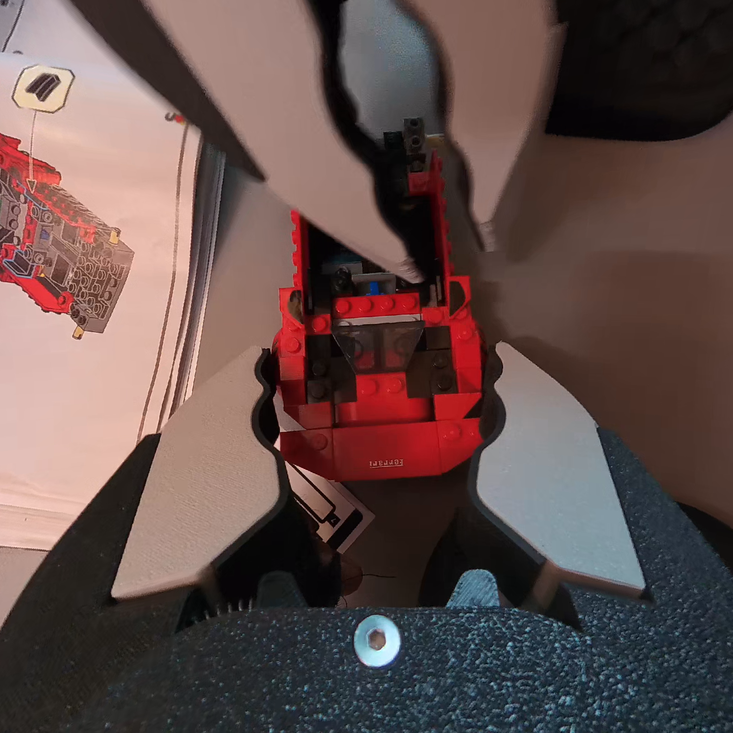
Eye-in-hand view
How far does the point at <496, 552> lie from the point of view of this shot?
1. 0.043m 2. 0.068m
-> 2
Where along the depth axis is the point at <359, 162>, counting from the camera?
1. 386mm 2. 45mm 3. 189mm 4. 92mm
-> 4
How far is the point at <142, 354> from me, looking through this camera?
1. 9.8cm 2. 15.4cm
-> 2
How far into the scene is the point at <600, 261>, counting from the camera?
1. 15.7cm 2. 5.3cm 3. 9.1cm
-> 1
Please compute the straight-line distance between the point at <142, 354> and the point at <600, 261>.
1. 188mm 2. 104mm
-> 1
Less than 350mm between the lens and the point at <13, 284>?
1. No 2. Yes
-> 2
